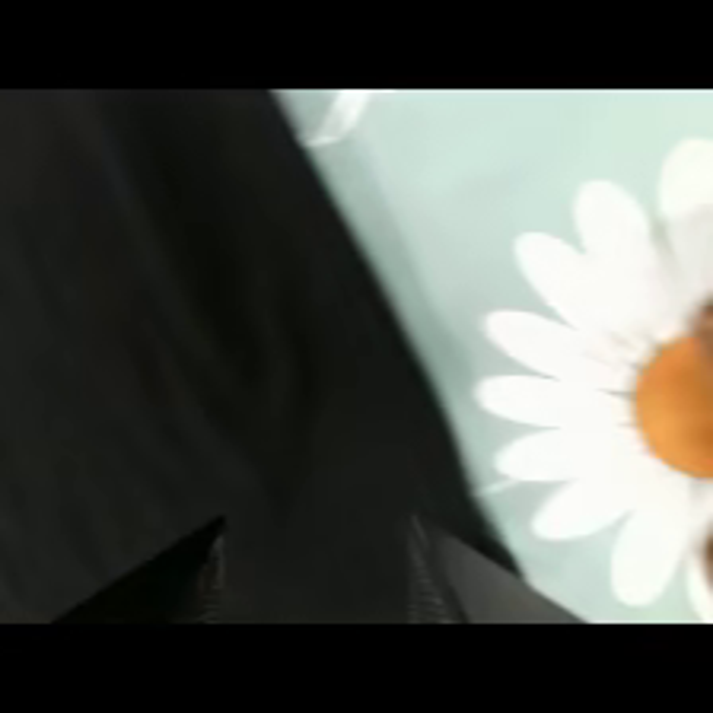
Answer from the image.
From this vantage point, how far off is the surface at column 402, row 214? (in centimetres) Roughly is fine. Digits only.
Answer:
22
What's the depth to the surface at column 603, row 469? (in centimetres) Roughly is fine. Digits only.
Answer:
21
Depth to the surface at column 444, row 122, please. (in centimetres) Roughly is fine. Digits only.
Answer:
20
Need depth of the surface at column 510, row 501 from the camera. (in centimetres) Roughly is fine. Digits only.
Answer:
23
